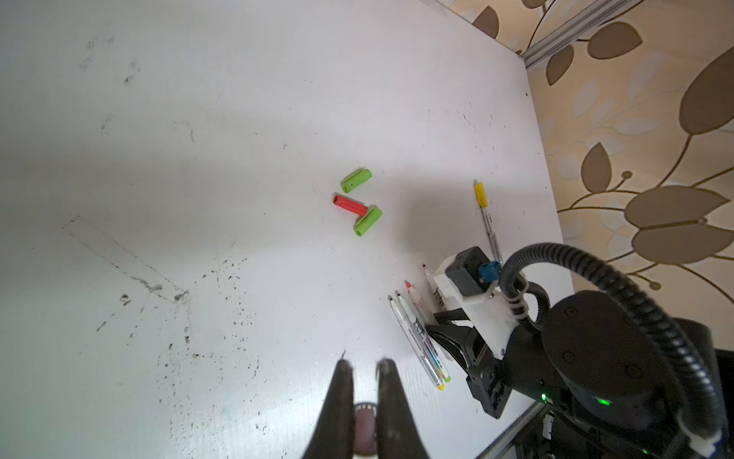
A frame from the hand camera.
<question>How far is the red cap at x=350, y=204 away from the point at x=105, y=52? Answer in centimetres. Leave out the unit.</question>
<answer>22.9</answer>
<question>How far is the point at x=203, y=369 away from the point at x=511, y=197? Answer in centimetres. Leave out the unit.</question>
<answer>53.3</answer>
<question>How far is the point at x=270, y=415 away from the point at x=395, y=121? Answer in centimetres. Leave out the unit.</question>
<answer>34.6</answer>
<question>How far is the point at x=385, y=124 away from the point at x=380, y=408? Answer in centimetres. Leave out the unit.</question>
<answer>33.1</answer>
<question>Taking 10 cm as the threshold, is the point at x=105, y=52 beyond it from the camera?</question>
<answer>yes</answer>
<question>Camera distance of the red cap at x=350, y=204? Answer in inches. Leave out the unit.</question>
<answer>11.3</answer>
